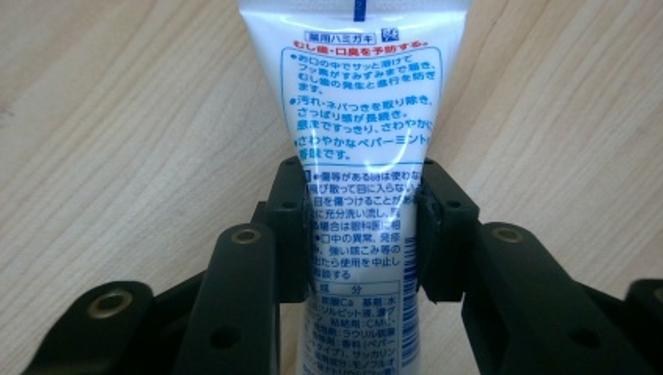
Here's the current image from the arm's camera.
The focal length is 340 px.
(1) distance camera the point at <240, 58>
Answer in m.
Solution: About 0.139 m.
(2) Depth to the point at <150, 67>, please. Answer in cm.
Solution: About 13.8 cm.
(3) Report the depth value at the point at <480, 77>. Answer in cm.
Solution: About 14.0 cm.
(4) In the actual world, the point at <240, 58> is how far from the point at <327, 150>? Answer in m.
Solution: About 0.077 m.
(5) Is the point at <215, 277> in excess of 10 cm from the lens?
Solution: No.
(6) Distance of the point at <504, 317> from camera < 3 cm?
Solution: No.
